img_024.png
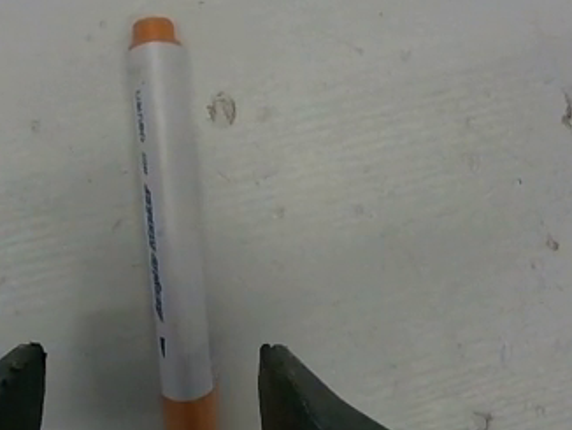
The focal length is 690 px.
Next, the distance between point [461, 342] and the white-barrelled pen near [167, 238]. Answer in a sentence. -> I'd say 8 cm.
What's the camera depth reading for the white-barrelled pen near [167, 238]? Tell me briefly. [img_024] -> 17 cm.
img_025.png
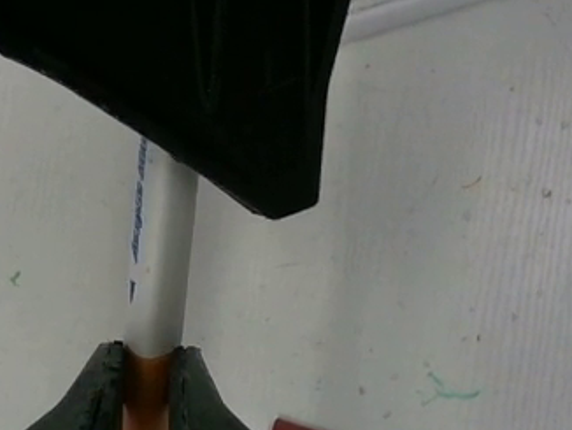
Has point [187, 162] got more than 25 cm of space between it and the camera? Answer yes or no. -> No.
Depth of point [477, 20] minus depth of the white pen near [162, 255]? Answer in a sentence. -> It's 20 cm deeper.
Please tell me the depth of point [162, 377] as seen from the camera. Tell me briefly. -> Around 14 cm.
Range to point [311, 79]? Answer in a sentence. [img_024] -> I'd estimate 18 cm.
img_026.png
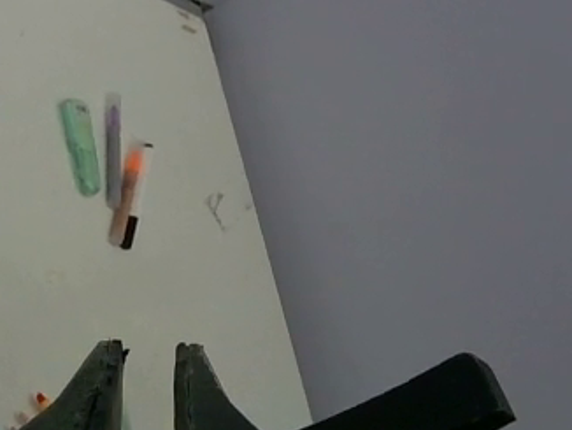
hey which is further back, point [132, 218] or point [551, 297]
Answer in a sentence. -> Point [551, 297] is more distant.
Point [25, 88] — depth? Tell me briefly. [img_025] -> 36 cm from the camera.
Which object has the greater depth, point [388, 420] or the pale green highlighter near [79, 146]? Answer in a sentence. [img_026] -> My answer is the pale green highlighter near [79, 146].
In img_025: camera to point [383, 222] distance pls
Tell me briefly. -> Somewhere near 33 cm.
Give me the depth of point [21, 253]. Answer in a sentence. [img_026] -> The depth is 48 cm.
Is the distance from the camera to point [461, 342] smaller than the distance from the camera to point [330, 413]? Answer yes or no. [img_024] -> No.
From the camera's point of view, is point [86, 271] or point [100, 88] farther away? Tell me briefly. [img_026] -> Point [100, 88].
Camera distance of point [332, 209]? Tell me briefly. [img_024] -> Approximately 18 cm.
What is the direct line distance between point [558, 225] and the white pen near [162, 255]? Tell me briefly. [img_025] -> About 24 cm apart.
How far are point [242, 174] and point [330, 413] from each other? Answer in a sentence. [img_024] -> It comes to 8 cm.
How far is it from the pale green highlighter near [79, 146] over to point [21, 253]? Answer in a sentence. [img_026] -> The distance is about 12 cm.
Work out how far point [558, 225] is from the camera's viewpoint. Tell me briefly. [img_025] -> Close to 32 cm.
